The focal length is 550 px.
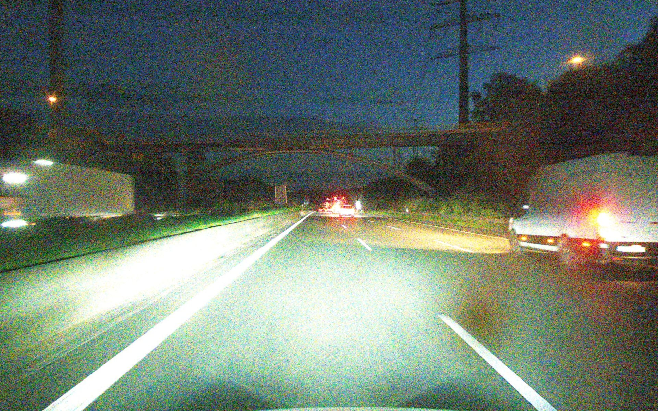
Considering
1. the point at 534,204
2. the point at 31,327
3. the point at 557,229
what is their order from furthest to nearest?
the point at 534,204, the point at 557,229, the point at 31,327

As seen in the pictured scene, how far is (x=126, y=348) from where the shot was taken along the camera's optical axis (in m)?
5.84

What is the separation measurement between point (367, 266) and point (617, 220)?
568 centimetres

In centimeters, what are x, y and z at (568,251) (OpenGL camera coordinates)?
(595, -120, -1410)

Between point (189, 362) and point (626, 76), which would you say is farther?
point (626, 76)

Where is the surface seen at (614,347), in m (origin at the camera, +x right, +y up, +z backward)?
(3.11, -1.53, -6.14)

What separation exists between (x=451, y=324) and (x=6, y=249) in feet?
17.1

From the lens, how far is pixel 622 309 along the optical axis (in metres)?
8.49

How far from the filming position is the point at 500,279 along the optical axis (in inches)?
462

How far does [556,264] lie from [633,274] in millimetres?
2230

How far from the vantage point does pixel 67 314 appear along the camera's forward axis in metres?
6.50

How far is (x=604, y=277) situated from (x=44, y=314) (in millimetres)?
11054

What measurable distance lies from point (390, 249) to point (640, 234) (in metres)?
9.19

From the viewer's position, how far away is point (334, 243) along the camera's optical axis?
22.0m

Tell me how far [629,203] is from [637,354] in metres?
6.30

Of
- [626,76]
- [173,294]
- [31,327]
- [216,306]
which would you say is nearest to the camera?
[31,327]

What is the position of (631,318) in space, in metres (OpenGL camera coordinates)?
(4.19, -1.56, -7.79)

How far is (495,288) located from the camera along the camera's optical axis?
10.3 m

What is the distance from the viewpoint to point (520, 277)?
12.1 meters

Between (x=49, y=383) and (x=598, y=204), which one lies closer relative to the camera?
(x=49, y=383)

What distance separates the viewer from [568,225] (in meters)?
13.9

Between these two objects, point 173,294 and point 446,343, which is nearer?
point 446,343

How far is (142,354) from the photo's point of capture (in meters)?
5.59
